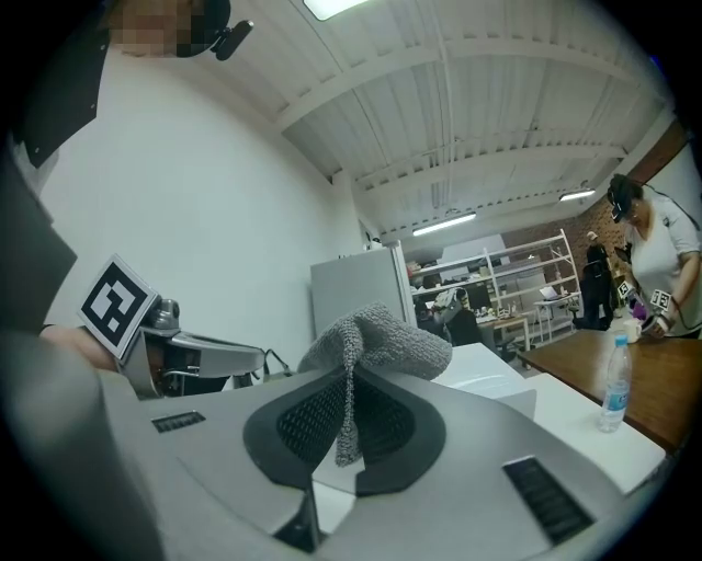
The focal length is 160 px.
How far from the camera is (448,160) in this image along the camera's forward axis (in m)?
2.182

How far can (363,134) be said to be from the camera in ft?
5.688

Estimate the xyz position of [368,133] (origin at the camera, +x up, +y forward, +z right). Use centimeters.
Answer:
(188.0, 172.3, 24.5)

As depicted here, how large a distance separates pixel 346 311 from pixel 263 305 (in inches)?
20.22

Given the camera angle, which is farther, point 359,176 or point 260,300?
point 359,176

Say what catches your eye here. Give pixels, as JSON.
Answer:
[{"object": "cloth", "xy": [374, 340]}]

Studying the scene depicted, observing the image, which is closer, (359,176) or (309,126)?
(309,126)

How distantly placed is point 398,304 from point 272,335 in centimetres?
78.5

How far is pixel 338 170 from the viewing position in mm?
2323

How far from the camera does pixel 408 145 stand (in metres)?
1.926

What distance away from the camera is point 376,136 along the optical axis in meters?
1.775

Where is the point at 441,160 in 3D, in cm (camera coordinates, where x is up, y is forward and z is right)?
(196.4, 219.3, 153.2)

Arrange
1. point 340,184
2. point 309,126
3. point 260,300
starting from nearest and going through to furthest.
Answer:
point 260,300 < point 309,126 < point 340,184

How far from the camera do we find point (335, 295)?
3.663 ft

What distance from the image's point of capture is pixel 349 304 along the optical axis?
107.8 cm

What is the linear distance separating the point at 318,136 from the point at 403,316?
2.272 meters

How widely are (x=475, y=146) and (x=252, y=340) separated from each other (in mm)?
3650

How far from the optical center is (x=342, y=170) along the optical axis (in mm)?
2272
